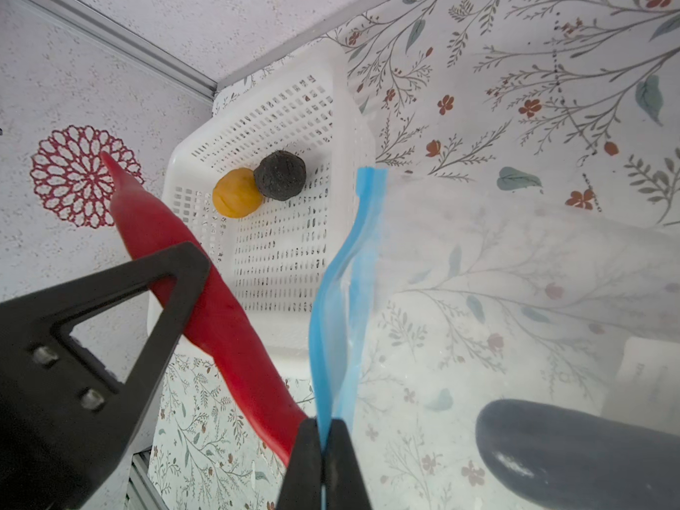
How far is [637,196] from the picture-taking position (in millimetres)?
219

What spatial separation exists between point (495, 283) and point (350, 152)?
146 mm

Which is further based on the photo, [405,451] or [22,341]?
[405,451]

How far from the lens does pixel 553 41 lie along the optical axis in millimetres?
263

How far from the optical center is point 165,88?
0.660 metres

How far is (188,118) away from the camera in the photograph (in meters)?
0.697

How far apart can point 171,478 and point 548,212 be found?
649mm

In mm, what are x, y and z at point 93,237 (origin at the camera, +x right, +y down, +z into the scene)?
(-451, -31, 585)

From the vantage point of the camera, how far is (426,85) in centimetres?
33.2

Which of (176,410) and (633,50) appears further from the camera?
(176,410)

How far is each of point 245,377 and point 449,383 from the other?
195mm

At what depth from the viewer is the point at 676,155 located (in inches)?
8.28

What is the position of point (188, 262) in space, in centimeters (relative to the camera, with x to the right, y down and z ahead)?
(-6.6, 0.3, 14.2)

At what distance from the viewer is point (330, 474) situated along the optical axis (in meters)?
0.073

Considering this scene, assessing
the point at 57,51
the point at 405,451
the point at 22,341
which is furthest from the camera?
the point at 57,51

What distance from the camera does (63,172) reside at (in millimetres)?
547

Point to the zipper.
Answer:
(346, 269)

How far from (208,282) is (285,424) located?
66 millimetres
